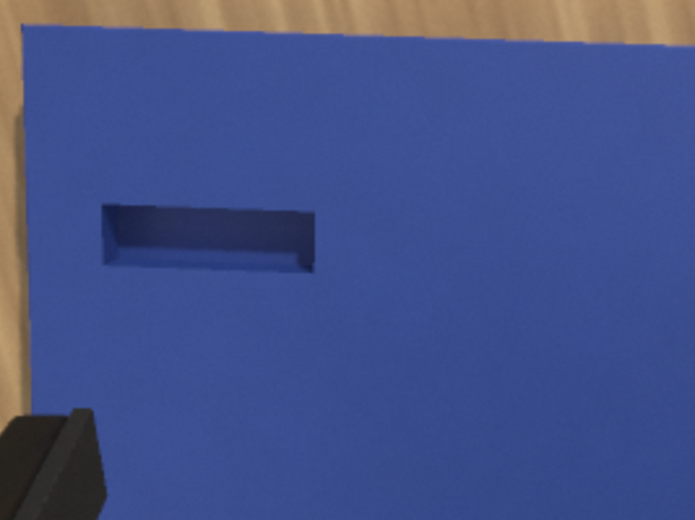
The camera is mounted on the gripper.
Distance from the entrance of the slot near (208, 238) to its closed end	0.007 m
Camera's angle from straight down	11 degrees
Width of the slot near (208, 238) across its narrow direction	0.010 m
